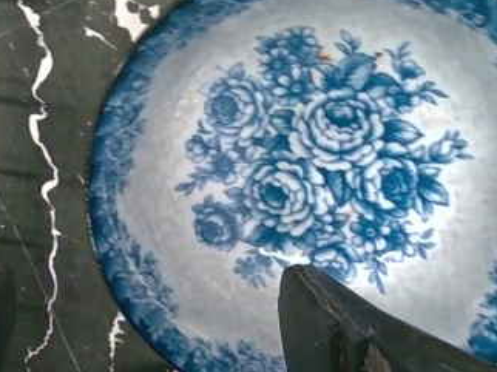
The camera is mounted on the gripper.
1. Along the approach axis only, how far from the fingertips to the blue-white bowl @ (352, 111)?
5.1 centimetres
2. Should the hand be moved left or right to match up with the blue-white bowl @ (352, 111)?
right
